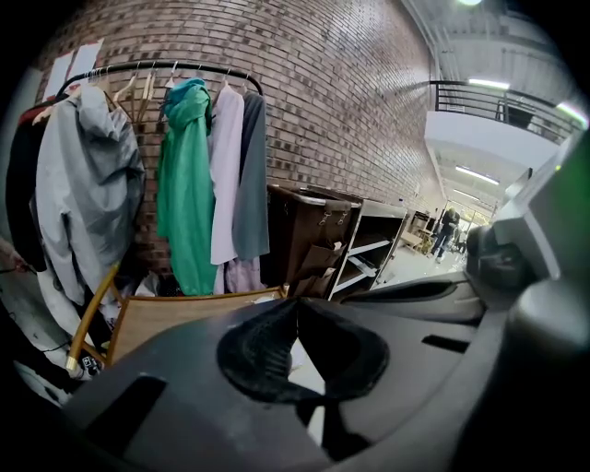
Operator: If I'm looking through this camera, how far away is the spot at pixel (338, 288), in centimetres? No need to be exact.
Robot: about 95 centimetres
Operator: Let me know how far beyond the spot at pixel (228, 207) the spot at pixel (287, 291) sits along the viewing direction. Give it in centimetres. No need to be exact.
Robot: about 19 centimetres
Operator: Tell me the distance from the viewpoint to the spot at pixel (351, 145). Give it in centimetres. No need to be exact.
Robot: about 112 centimetres
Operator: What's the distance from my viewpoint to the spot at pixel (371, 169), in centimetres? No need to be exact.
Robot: about 140 centimetres
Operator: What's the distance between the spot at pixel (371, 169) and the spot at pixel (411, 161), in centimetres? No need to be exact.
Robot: about 150 centimetres
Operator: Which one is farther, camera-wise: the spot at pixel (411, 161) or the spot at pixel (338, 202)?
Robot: the spot at pixel (411, 161)
